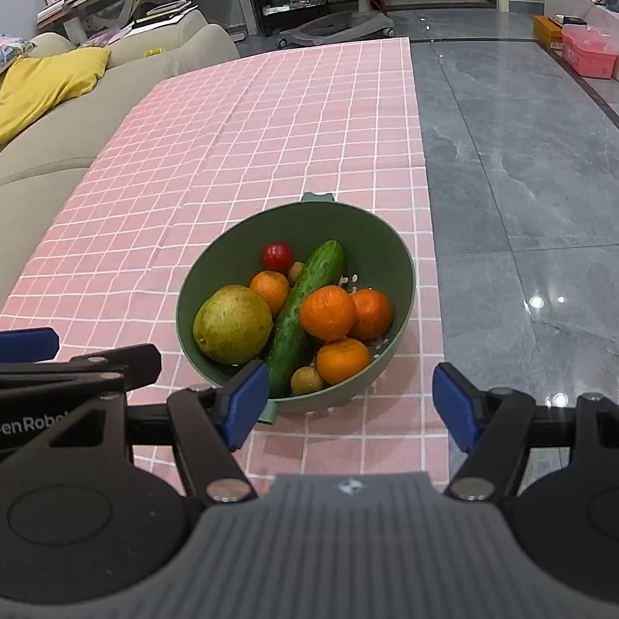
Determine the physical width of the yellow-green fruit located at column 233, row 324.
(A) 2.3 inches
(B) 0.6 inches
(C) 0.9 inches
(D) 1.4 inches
A
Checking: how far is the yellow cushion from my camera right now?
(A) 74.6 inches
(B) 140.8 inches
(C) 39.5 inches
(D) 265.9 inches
C
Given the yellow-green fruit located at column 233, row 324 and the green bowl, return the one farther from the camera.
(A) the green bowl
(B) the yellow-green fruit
A
